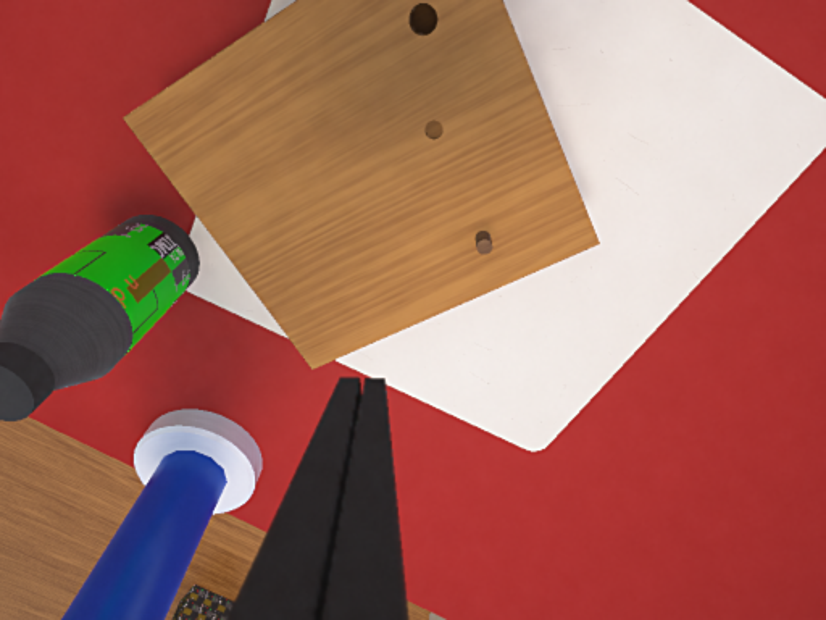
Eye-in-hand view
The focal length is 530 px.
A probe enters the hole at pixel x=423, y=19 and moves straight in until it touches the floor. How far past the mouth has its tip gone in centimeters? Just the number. 2
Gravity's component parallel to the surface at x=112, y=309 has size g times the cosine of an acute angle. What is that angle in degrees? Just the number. 0
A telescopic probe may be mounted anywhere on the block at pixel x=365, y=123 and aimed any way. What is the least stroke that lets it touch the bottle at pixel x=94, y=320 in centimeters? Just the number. 4
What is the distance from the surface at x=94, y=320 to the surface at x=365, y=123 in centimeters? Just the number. 15
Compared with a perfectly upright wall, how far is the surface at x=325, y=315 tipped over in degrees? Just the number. 90
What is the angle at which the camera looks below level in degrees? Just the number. 60
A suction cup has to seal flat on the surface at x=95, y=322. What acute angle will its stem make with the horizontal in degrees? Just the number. 24
